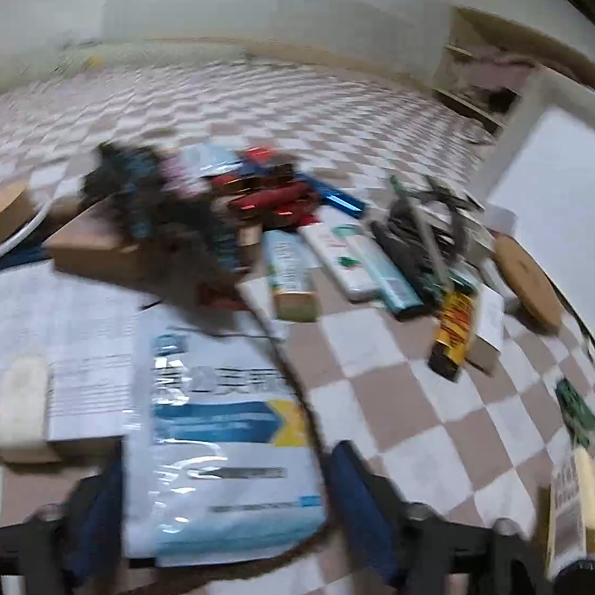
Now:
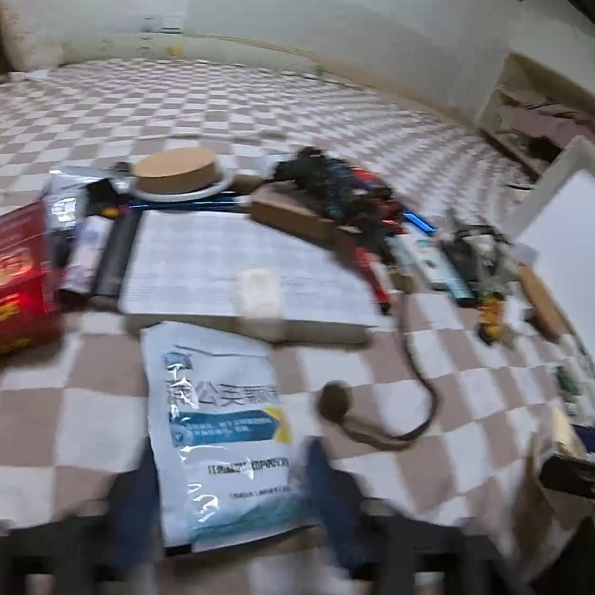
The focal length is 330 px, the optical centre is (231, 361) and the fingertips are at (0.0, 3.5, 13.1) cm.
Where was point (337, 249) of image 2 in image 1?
[166, 285]
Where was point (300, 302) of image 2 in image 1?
[70, 404]
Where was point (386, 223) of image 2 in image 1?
[280, 214]
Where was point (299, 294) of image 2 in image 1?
[77, 390]
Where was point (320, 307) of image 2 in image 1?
[100, 406]
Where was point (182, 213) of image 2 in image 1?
out of view
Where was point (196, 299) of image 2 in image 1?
out of view
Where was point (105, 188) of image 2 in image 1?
out of view
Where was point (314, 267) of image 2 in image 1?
[114, 332]
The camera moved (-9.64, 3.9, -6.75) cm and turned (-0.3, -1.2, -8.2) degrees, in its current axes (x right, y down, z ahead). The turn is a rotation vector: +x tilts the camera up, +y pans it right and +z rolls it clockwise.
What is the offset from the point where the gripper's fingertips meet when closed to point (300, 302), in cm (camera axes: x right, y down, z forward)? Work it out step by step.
Same point in image 1: (70, 404)
Lens distortion: large, but it has little effect on this depth
Without the rotation = (70, 404) rotated by (0.3, 1.2, 8.2) degrees = (74, 379)
Parallax in x = 74 - 300 = -226 px
Pixels from centre = 74 - 231 = -157 px
Depth = (focal length · move right - pixels from centre · move ahead) / parallax = (330 · (-9.64) - (-157) · (-6.75)) / (-226) = (-3181.2 - 1059.75) / (-226) = -4240.95 / (-226) = 18.8 cm
Right of the camera ≈ 4.0 cm
Down from the camera ≈ -3.5 cm
Offset = (right, down, depth) - fingertips = (4.0, -3.5, 18.8) - (0.0, 3.5, 13.1) = (4.0, -7.0, 5.7) cm
Between the fingers? no
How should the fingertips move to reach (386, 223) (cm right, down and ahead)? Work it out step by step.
Same point in image 1: (280, 214)
Lens distortion: too large to triangulate
Depth ≈ 26.0 cm
Right of the camera ≈ 14.4 cm
Down from the camera ≈ -12.8 cm
Offset = (right, down, depth) - fingertips = (14.4, -12.8, 26.0) - (0.0, 3.5, 13.1) = (14.4, -16.3, 12.9) cm
Between the fingers? no
